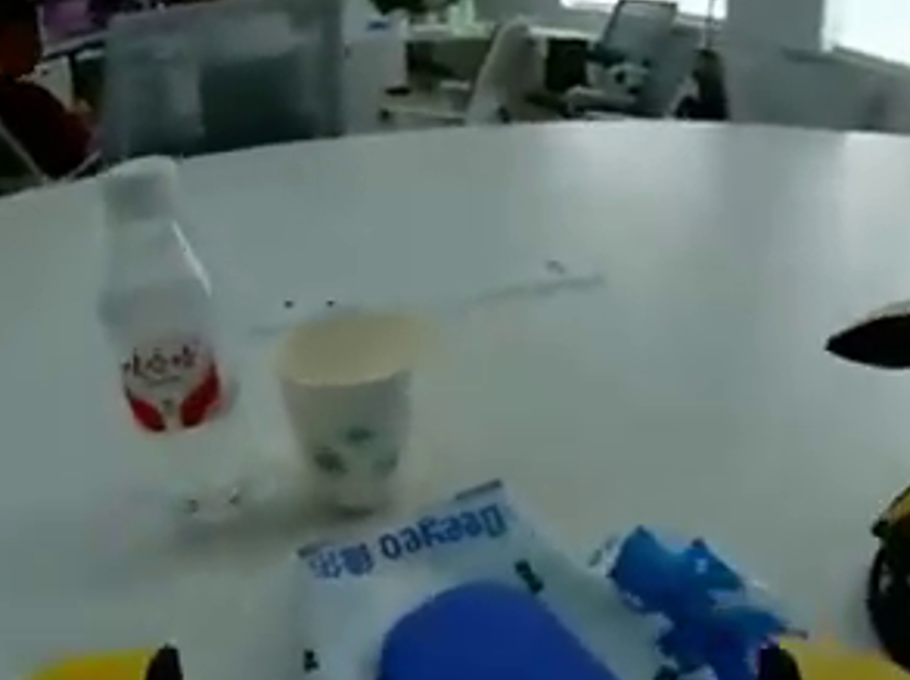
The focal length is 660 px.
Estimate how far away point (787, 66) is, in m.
2.505
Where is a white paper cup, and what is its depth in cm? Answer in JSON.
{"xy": [340, 364], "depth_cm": 31.1}
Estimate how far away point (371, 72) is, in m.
2.907
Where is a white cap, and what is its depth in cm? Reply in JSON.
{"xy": [141, 190], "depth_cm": 24.2}
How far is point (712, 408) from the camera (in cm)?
37.4
